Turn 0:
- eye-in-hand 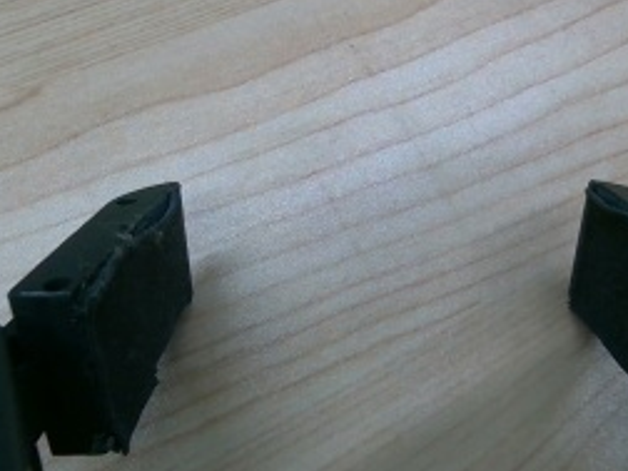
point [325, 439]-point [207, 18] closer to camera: Point [325, 439]
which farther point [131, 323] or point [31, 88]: Point [31, 88]
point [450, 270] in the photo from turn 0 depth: 10 centimetres
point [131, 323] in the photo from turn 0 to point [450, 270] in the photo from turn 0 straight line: 6 centimetres
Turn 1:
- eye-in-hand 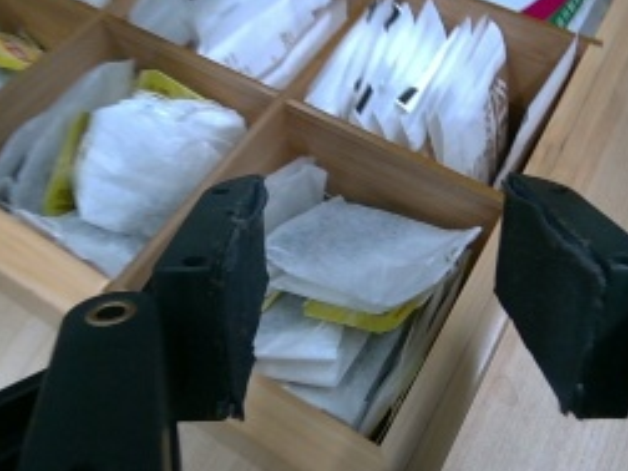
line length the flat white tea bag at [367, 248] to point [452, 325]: 3 centimetres
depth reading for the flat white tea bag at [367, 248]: 14 centimetres
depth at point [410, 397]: 11 centimetres
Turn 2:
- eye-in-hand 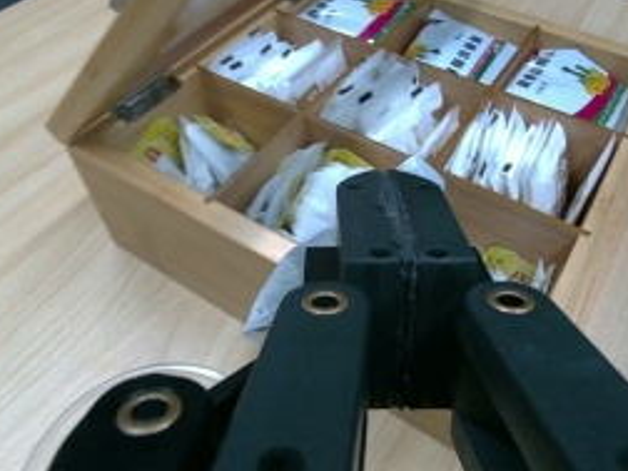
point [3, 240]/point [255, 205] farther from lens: Point [3, 240]
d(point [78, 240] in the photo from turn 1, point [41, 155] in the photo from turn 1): 3 centimetres
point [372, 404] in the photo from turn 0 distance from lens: 9 centimetres
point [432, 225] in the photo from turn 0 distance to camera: 11 centimetres
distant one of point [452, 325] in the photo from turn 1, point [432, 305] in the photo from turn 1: Point [432, 305] in the photo from turn 1
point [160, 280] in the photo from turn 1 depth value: 8 centimetres
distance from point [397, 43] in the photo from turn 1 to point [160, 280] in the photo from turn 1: 12 centimetres
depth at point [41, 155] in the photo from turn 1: 15 centimetres
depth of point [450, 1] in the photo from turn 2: 33 centimetres
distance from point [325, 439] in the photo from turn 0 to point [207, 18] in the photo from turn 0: 10 centimetres
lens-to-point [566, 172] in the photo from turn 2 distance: 26 centimetres
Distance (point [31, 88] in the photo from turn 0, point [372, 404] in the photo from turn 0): 10 centimetres
